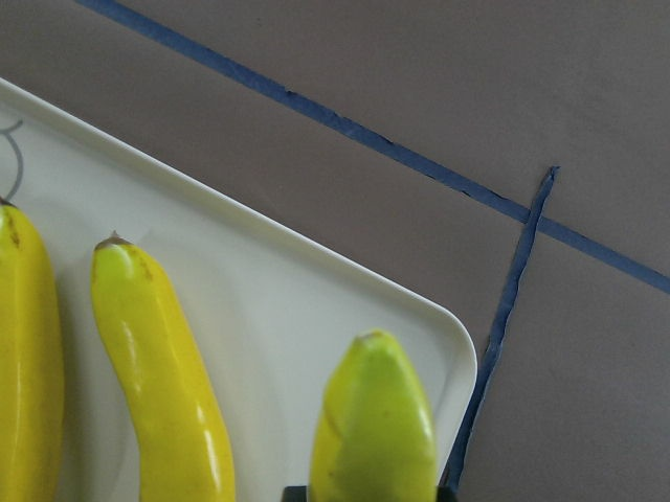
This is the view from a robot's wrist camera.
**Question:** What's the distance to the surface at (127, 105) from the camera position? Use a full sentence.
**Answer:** The distance from the camera to the surface at (127, 105) is 25.2 cm.

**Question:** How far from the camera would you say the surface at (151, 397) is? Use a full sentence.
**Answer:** The estimated depth of the surface at (151, 397) from the camera is 20.6 cm.

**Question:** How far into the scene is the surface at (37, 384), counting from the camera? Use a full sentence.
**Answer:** The range from the camera to the surface at (37, 384) is 20.2 cm.

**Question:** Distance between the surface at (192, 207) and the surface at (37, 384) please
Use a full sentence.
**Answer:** As the crow flies, the surface at (192, 207) to the surface at (37, 384) is 10.5 cm.

